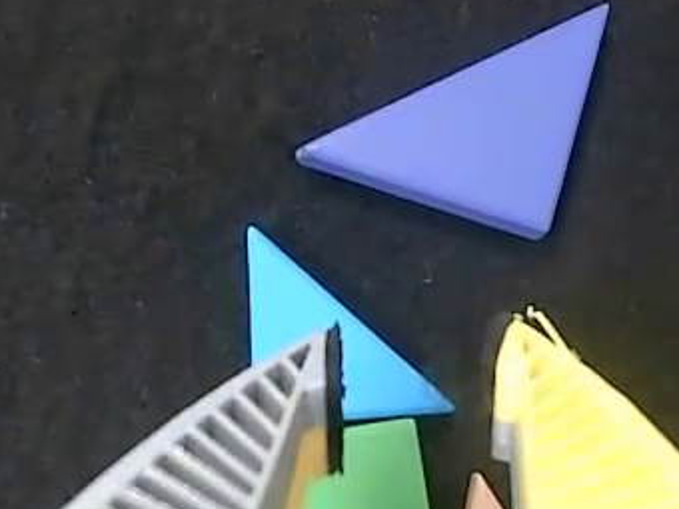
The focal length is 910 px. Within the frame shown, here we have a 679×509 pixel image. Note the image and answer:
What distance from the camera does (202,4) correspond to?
0.572 feet

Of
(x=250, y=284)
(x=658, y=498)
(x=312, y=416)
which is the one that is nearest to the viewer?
(x=658, y=498)

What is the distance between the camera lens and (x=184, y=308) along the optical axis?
164mm

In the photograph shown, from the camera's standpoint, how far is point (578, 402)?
0.115 metres

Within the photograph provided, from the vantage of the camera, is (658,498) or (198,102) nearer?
(658,498)

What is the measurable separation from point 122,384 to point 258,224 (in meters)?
0.036

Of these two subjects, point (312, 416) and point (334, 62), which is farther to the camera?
point (334, 62)

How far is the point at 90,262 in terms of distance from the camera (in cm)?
16.5

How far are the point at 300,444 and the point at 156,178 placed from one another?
74 millimetres

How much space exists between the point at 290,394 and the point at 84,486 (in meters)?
0.059

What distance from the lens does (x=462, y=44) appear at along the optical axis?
17.5 cm

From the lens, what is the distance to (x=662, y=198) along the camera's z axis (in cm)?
17.0

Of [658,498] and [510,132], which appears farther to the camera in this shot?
[510,132]

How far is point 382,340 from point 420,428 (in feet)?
0.055

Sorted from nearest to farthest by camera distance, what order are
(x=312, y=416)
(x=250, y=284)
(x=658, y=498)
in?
(x=658, y=498) < (x=312, y=416) < (x=250, y=284)

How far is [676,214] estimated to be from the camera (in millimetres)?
170

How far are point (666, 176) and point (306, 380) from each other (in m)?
0.091

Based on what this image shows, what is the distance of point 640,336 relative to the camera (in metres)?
0.165

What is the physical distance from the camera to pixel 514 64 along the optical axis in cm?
16.6

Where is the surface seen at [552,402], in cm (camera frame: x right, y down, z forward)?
(2.7, 1.9, 11.6)

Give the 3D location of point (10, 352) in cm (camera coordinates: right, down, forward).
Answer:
(-5.7, 1.7, 16.1)

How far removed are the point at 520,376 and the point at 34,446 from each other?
0.280 feet

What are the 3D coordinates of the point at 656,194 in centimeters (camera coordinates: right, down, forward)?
(6.0, -1.1, 17.0)
